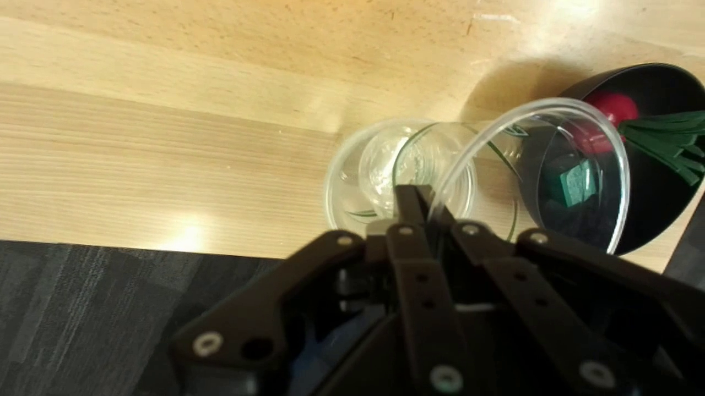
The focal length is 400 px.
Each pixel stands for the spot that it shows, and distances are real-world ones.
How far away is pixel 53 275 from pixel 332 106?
1115 millimetres

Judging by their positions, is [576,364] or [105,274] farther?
[105,274]

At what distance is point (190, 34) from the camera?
30.0cm

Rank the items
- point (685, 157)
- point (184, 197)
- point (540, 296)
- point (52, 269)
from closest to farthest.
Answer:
point (540, 296), point (685, 157), point (184, 197), point (52, 269)

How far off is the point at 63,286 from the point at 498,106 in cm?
121.1

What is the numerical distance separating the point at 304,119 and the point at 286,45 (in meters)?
0.058

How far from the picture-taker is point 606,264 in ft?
0.356

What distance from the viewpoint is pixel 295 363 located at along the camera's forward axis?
0.091m

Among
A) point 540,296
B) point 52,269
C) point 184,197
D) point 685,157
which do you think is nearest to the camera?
point 540,296

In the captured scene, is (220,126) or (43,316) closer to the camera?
(220,126)

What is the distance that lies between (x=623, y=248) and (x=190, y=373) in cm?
40.8

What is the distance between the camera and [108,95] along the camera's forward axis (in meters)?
0.303

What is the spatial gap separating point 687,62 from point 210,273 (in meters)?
1.108

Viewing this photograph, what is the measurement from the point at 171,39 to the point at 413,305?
295 mm

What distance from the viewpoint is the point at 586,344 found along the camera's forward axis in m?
0.073

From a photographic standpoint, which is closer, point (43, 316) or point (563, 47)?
point (563, 47)

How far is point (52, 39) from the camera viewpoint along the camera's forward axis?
28.6cm

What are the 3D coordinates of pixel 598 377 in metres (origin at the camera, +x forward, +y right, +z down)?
(0.067, 0.041, 0.030)

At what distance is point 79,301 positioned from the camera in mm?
1110

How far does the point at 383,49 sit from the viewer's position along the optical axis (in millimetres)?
327

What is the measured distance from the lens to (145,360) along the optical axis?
1.197 meters

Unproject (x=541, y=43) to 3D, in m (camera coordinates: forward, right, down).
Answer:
(0.347, 0.161, -0.134)

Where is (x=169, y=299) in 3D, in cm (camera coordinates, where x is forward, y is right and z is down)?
(115.3, -52.4, 28.6)
